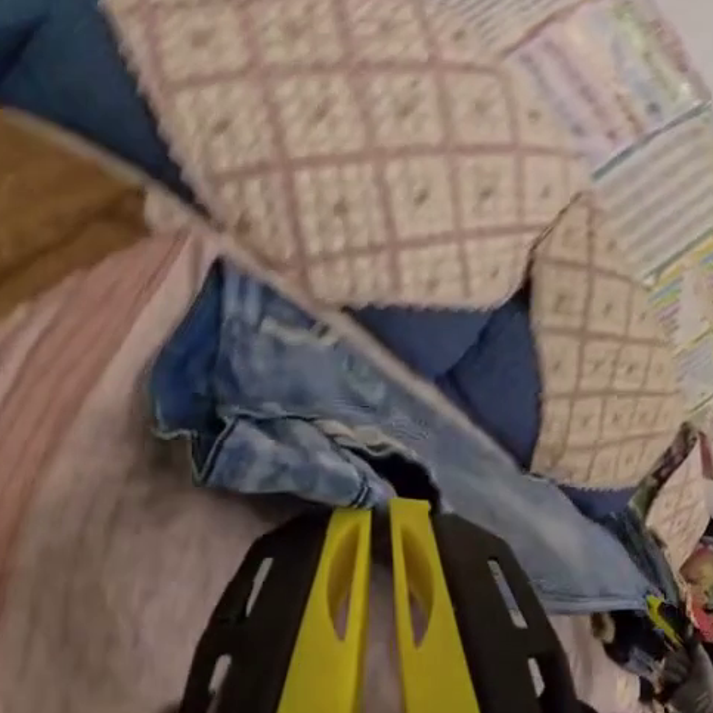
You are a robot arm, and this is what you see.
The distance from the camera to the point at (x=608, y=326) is 1202 mm.
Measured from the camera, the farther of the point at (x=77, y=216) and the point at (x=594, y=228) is the point at (x=594, y=228).
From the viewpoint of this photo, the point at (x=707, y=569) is 1972 mm away.
